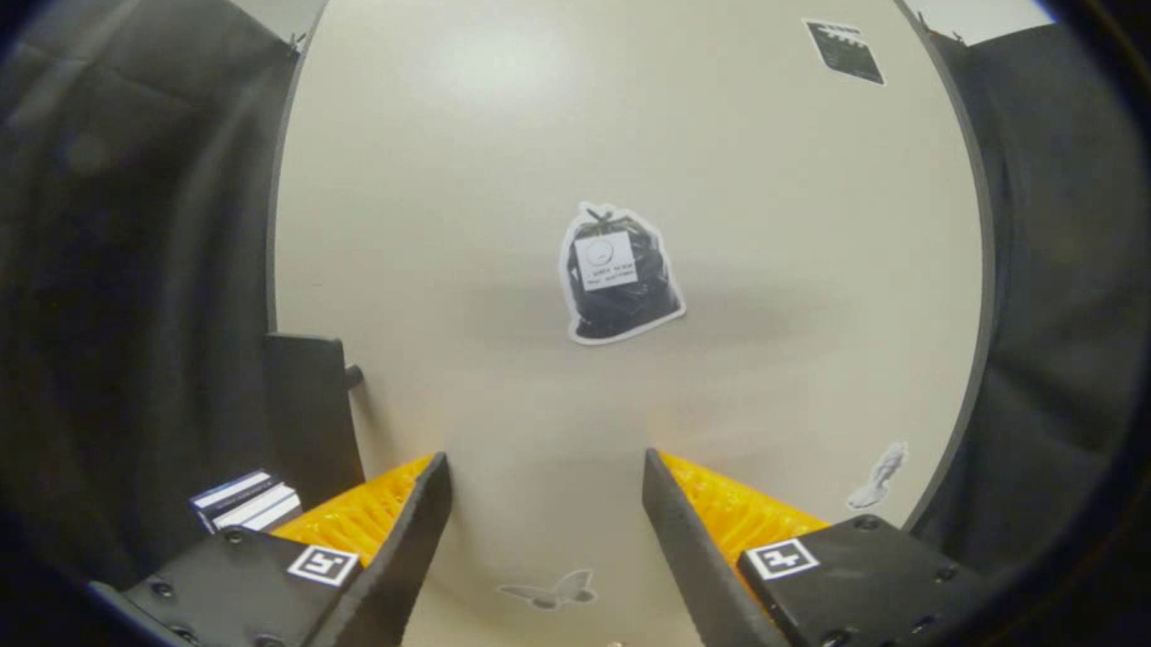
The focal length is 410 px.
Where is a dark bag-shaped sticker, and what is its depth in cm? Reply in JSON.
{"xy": [621, 287], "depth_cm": 16.0}
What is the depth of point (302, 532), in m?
0.08
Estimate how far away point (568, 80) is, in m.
0.17
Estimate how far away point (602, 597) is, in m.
0.15
